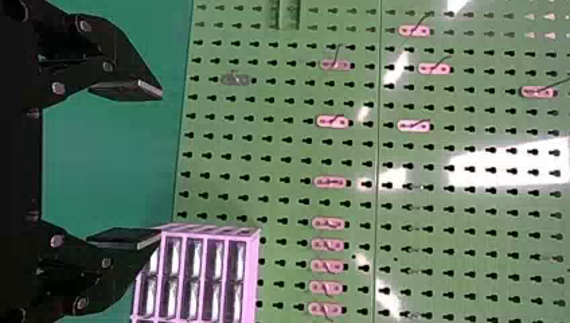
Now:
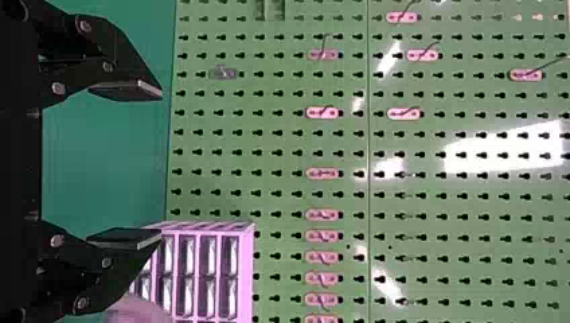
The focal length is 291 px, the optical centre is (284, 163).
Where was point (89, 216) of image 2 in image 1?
[100, 215]
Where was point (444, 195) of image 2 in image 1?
[451, 209]
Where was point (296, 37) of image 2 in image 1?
[309, 46]
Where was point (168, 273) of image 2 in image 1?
[174, 276]
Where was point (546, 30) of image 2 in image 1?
[558, 48]
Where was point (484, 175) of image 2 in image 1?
[493, 190]
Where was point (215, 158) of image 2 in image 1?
[224, 162]
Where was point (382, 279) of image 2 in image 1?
[386, 291]
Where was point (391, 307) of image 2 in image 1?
[395, 320]
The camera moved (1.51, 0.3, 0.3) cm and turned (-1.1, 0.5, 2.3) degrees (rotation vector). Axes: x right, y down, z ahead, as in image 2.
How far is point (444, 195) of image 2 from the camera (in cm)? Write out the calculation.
Match in image 1: (451, 209)
Lens distortion: small
Without the rotation = (451, 209) rotated by (1.1, -0.5, -2.3) degrees = (449, 196)
Disparity in x = 449 - 444 = 5 px, too small to triangulate
Depth ~ 71.9 cm
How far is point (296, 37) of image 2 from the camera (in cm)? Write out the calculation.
Match in image 1: (309, 46)
Lens distortion: small
Without the rotation = (309, 46) rotated by (1.1, -0.5, -2.3) degrees = (302, 39)
Disparity in x = 302 - 296 = 6 px, too small to triangulate
Depth ~ 76.4 cm
